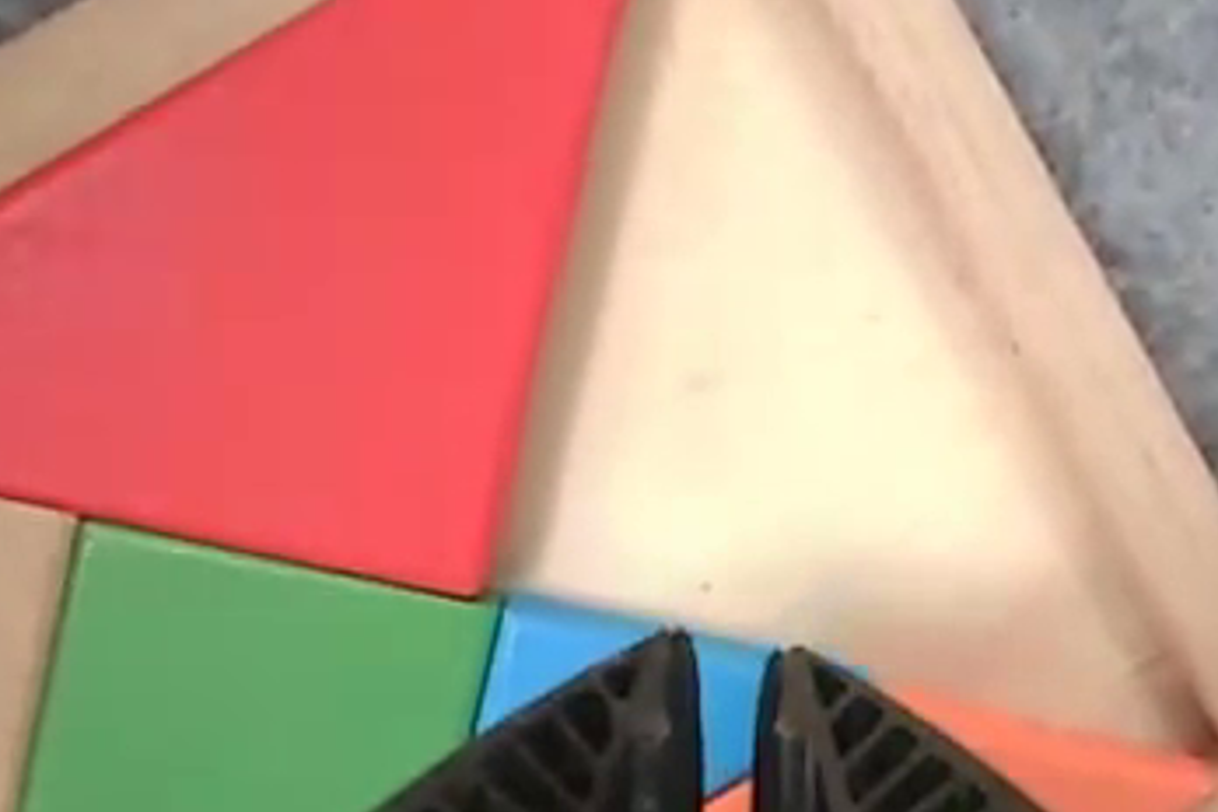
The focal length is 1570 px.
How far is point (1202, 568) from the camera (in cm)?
14.9
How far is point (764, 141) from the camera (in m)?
0.145
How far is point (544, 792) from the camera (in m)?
0.109
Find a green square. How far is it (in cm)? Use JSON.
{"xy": [236, 705], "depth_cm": 13.8}
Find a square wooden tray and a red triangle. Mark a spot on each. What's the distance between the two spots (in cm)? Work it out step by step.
Square wooden tray: pixel (1051, 561), depth ≈ 15.3 cm
Red triangle: pixel (250, 320), depth ≈ 13.5 cm
Difference across the image ≈ 7.4 cm
Depth difference = 15.3 − 13.5 = 1.8 cm
Straight-line distance = √(difference across the image² + depth difference²) = √(7.4² + 1.8²) = 7.6 cm
